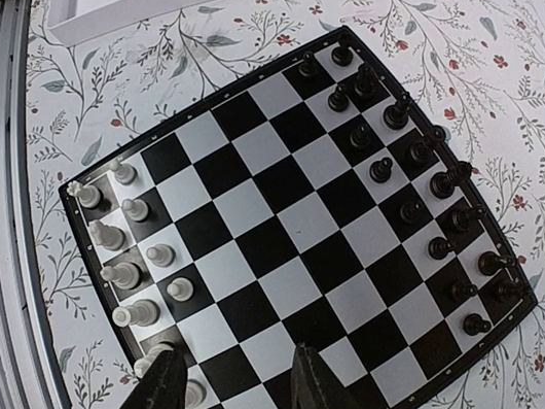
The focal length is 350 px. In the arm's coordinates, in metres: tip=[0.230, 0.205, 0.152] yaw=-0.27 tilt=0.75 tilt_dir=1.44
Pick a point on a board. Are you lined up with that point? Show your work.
Board: at (295, 248)
Where the gripper would land if lowered vertically: (261, 322)
Gap right in the picture ~ 0.024 m
Gap up in the picture ~ 0.048 m
Picture right, in the arm's axes = (cos(yaw), sin(yaw)) = (cos(-0.27), sin(-0.27)) = (0.964, -0.267)
Picture up, in the arm's axes = (-sin(yaw), cos(yaw)) = (0.267, 0.964)
Move = gap right * picture right + gap up * picture up = 0.024 * (0.964, -0.267) + 0.048 * (0.267, 0.964) = (0.036, 0.040) m
Target = tip + move = (0.230, 0.205) + (0.036, 0.040) = (0.266, 0.245) m
Distance to move = sqrt(0.036**2 + 0.040**2) = 0.054 m
Lined up (within 0.02 m)? 0.054 >= 0.02, so no
